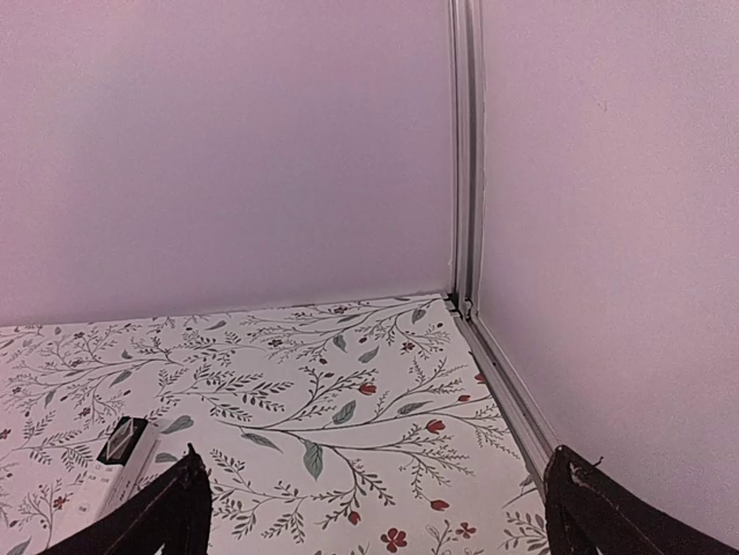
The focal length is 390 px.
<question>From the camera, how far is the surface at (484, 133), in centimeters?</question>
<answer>around 42.6 cm</answer>
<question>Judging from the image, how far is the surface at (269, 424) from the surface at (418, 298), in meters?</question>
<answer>around 0.249 m</answer>
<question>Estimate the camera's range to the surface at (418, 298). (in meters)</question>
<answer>around 0.485 m</answer>
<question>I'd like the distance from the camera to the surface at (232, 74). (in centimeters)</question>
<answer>around 38.9 cm</answer>
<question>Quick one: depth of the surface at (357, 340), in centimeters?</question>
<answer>around 41.3 cm</answer>
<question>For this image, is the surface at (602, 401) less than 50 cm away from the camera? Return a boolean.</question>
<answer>true</answer>
